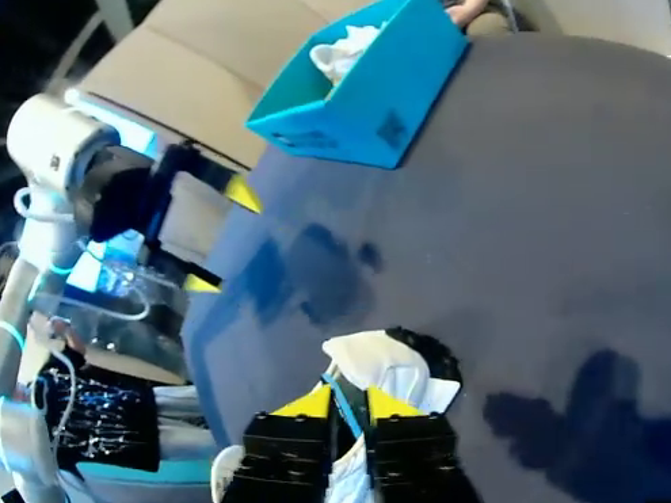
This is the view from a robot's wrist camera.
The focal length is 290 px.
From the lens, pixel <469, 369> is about 0.22 metres away.
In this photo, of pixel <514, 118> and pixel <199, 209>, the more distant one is pixel <199, 209>.
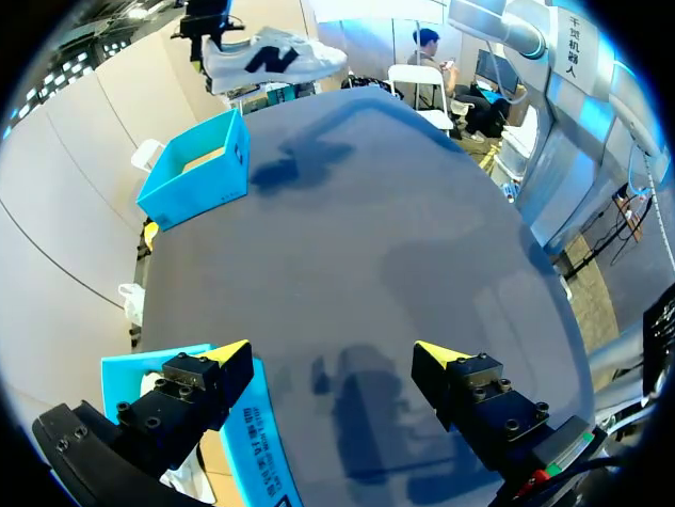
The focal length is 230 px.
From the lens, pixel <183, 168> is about 0.70 metres away.
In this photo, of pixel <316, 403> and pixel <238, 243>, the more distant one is pixel <238, 243>.
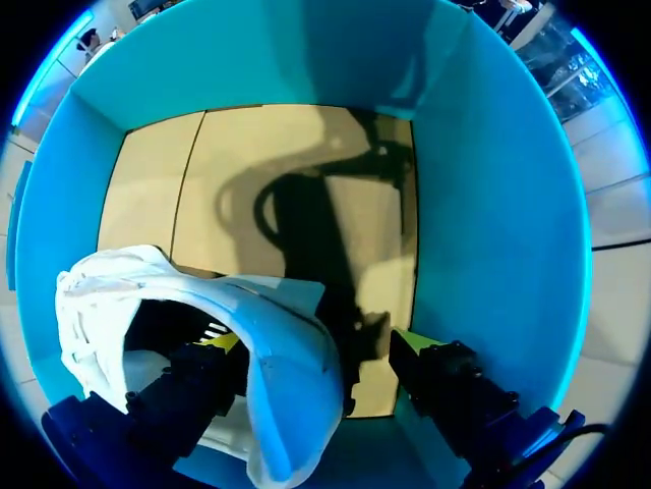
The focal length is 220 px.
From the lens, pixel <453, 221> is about 0.12 metres away.
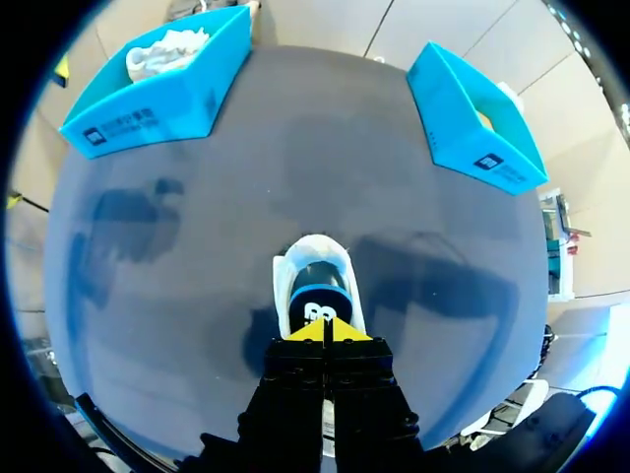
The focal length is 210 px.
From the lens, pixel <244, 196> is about 0.26 metres away.
